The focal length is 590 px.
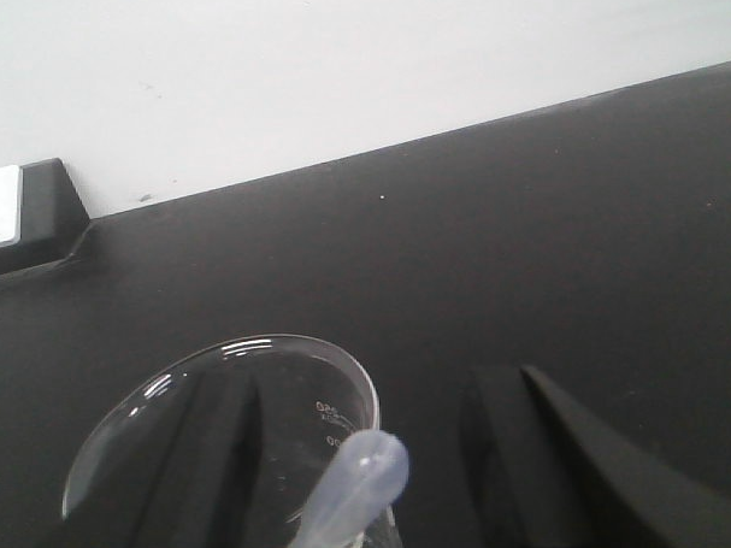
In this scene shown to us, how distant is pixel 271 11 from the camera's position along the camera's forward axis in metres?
0.524

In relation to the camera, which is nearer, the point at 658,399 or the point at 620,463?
the point at 620,463

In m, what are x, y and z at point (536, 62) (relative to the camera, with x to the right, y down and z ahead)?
(0.167, -0.207, 0.579)

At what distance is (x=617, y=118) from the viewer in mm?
528

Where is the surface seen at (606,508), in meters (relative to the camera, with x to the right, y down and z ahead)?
(0.029, 0.028, 0.074)

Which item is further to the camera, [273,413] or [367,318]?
[367,318]

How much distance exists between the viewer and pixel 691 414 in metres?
0.238

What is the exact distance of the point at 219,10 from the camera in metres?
0.518

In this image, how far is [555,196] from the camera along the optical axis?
0.429m

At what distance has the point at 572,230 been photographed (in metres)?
0.384

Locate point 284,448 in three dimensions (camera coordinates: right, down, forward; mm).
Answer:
(-29, 63, 216)

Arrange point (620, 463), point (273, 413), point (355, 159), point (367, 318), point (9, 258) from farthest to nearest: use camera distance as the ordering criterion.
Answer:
point (355, 159) → point (9, 258) → point (367, 318) → point (273, 413) → point (620, 463)

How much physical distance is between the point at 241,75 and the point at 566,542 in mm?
539

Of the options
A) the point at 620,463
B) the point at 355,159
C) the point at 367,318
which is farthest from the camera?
the point at 355,159

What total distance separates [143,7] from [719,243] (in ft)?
1.561

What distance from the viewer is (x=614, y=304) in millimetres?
309

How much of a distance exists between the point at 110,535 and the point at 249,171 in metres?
0.543

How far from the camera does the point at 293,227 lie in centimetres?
47.9

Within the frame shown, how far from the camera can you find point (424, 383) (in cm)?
28.5

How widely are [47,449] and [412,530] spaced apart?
0.617 ft

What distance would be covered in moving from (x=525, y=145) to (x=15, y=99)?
0.455 m

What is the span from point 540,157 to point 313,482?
362 millimetres

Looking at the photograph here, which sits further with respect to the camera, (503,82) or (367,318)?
(503,82)
